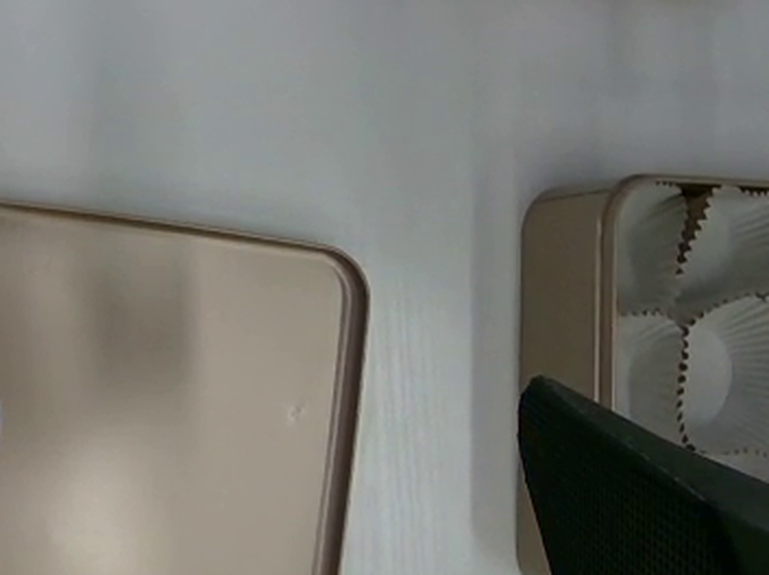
**i'm wondering: would 200 mm forward take the fingertips past the smooth tan lid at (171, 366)?
A: No
B: Yes**
B: Yes

**Which way along the left-right axis of the frame is the smooth tan lid from the hand?
A: right
B: left**
B: left

